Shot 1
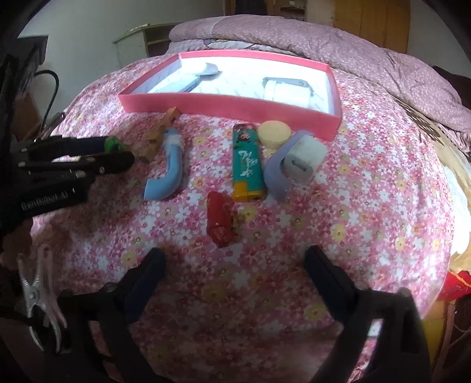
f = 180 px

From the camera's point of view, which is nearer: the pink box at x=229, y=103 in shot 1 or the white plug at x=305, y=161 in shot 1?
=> white plug
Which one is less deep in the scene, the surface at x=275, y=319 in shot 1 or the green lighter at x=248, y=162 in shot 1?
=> surface at x=275, y=319 in shot 1
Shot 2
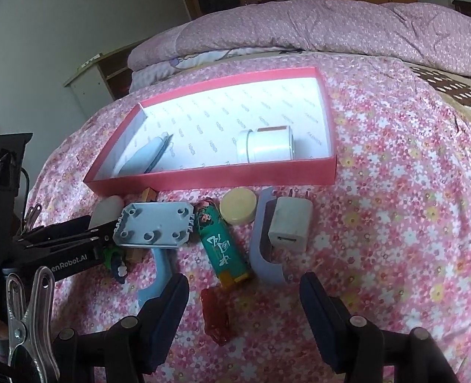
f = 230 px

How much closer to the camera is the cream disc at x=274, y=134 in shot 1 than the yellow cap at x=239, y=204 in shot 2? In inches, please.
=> 1.0
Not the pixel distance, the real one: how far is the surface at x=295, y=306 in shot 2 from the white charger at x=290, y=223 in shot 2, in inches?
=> 2.1
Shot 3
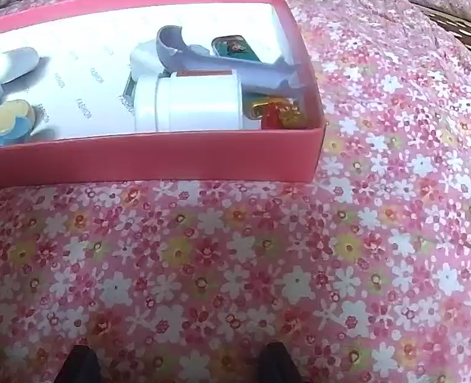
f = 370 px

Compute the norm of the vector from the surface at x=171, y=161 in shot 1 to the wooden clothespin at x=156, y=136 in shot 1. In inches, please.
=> 1.8
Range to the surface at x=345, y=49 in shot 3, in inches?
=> 9.4
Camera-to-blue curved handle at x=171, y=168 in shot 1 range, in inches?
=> 5.4
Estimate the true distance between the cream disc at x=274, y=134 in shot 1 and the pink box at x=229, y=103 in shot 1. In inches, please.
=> 2.1
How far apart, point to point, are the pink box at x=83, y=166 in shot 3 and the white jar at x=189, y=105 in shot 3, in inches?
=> 2.1
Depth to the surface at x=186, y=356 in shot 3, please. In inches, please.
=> 4.6
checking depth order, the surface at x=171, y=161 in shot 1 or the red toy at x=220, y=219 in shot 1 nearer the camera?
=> red toy at x=220, y=219 in shot 1
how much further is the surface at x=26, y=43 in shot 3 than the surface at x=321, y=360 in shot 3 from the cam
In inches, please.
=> 5.9
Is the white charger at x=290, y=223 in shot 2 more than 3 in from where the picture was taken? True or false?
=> True
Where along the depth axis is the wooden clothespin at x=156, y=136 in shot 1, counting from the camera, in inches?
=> 6.3
